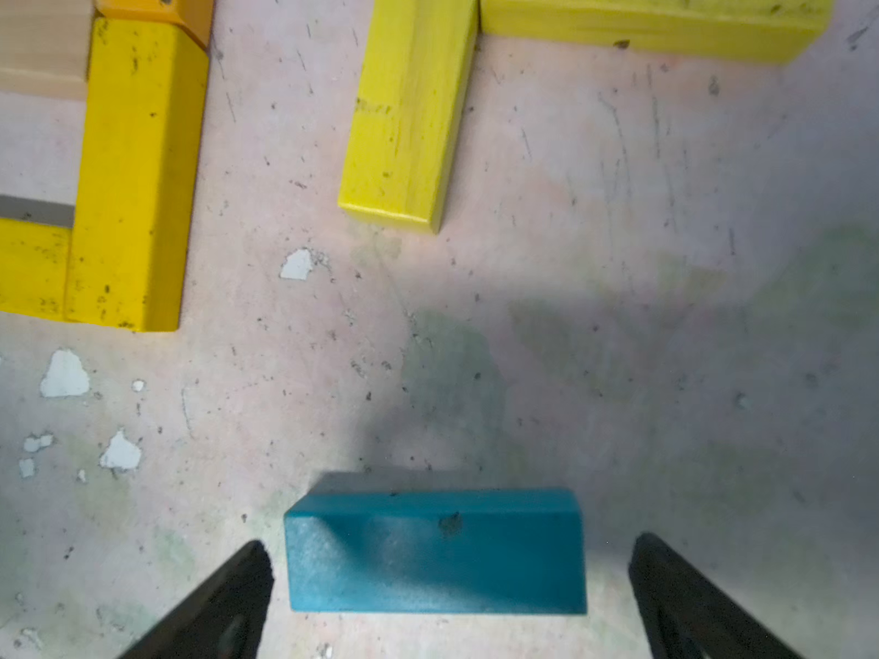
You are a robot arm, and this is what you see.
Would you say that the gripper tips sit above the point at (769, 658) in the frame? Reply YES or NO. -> YES.
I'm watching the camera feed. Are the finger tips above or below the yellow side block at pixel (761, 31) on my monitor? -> Below.
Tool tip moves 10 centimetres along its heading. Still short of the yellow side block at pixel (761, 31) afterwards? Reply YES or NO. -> NO.
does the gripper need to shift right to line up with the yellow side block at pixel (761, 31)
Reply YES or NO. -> YES.
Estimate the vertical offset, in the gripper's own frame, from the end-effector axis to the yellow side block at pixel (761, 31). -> Up: 11.3 centimetres.
